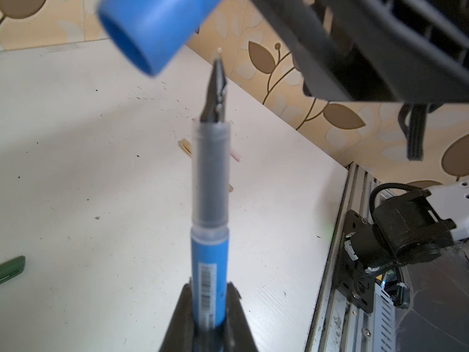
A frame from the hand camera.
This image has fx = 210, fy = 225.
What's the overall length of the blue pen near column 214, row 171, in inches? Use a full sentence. Judging from the image, the blue pen near column 214, row 171 is about 2.9 in long.
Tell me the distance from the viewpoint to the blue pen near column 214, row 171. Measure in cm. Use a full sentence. The distance from the camera to the blue pen near column 214, row 171 is 5.3 cm.
